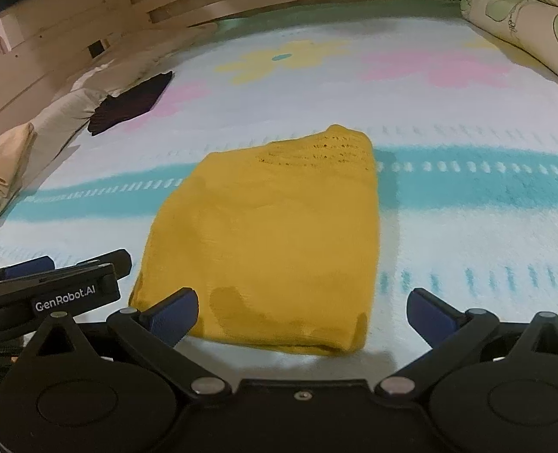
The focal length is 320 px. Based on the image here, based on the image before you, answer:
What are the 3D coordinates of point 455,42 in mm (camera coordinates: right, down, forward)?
(379, -409, 543)

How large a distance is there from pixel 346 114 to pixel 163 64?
77.7cm

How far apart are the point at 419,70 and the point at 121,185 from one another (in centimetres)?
50.5

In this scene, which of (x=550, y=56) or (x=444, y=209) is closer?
(x=444, y=209)

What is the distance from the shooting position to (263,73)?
603mm

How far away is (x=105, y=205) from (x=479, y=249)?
0.433 meters

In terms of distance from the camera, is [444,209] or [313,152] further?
[313,152]

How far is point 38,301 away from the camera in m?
0.116

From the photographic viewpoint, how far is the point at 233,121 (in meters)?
0.465

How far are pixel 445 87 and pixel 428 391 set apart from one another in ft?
1.552

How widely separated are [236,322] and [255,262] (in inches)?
1.81

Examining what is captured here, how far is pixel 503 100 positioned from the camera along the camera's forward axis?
1.136 ft

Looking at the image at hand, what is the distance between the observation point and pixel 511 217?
21.8 centimetres

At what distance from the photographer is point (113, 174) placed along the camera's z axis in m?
0.453

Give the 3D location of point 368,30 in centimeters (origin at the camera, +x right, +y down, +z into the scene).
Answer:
(21.8, -49.9, 68.5)

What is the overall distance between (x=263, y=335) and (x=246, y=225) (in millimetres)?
91

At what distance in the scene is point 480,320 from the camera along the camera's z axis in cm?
7.7

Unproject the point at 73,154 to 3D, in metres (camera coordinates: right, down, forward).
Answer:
(-0.462, -0.155, 0.596)

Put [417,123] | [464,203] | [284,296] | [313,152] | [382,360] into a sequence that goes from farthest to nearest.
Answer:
[417,123]
[313,152]
[464,203]
[284,296]
[382,360]

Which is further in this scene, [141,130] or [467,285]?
[141,130]

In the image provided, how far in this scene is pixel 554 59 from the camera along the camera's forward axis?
1.142ft

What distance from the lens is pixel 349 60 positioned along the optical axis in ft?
1.807

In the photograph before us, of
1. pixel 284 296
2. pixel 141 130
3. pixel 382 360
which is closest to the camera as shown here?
pixel 382 360
